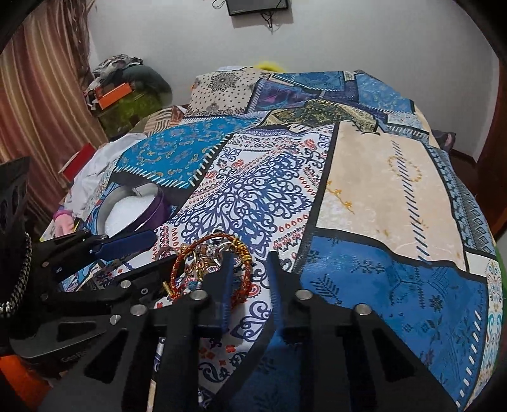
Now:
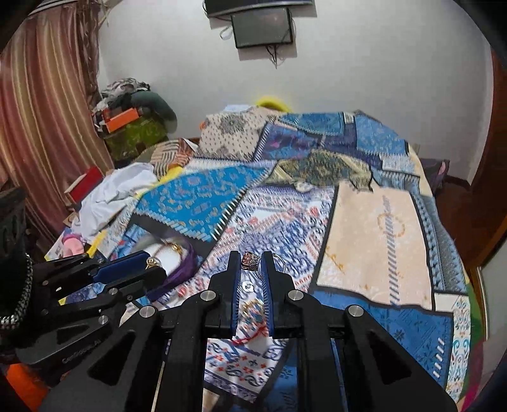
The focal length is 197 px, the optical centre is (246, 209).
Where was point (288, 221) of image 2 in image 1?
[277, 154]
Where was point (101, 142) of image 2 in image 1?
[95, 120]
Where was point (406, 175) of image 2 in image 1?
[414, 130]
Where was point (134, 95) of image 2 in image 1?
[126, 71]
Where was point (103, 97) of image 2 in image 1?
[95, 77]
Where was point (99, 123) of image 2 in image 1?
[92, 101]
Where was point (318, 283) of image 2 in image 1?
[319, 224]
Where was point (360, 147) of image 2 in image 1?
[363, 103]
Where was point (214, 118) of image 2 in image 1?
[204, 78]
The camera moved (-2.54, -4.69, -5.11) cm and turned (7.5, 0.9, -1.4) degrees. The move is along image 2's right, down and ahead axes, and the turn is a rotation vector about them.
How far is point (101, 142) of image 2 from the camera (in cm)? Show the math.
Match in image 1: (95, 120)
Lens distortion: too large to triangulate
Estimated depth: about 135.6 cm
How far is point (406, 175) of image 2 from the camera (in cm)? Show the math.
Match in image 1: (414, 130)
Lens distortion: too large to triangulate
Estimated depth: about 40.6 cm
